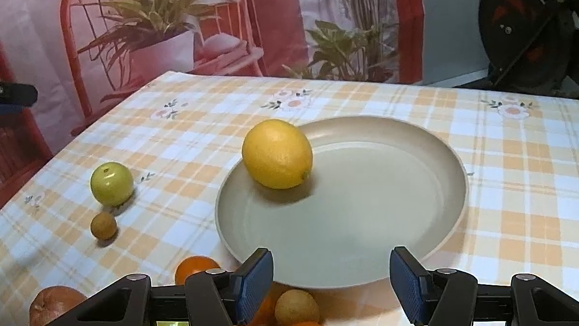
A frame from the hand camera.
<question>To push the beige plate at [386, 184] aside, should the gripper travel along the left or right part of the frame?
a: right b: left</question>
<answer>a</answer>
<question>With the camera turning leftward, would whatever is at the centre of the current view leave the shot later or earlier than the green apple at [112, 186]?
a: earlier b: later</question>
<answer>a</answer>
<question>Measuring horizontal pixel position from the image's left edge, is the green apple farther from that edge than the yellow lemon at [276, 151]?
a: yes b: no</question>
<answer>b</answer>
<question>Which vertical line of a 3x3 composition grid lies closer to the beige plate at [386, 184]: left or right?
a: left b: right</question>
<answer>b</answer>
